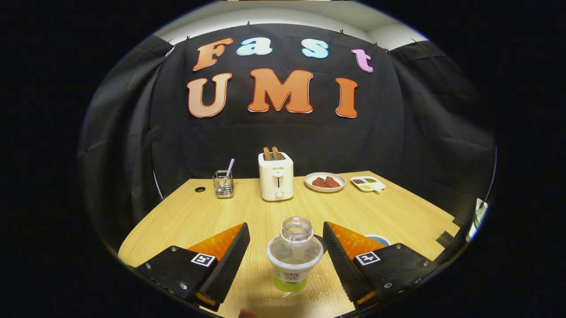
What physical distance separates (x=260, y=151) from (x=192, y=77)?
664 millimetres

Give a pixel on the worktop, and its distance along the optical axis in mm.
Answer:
(186, 216), 343 mm

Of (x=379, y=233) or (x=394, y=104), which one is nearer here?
(x=379, y=233)

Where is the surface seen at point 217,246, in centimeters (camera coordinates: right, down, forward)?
(-5.6, 7.6, 8.9)

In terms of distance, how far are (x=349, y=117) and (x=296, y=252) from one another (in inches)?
33.78

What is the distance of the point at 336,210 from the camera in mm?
417

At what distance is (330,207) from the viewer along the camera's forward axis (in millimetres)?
438

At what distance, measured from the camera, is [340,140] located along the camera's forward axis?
0.79 metres

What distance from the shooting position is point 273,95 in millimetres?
654

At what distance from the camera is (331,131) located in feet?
2.52

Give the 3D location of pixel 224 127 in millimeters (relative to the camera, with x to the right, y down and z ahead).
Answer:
(-312, -216, 663)

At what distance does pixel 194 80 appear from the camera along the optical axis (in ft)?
1.80

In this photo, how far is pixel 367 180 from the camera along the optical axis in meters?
0.62

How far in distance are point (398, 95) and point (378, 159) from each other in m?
0.68

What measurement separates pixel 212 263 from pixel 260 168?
39.6 cm

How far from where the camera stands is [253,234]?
31.4cm

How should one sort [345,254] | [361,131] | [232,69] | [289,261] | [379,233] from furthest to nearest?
[361,131] → [232,69] → [379,233] → [289,261] → [345,254]

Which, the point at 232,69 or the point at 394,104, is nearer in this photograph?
the point at 232,69
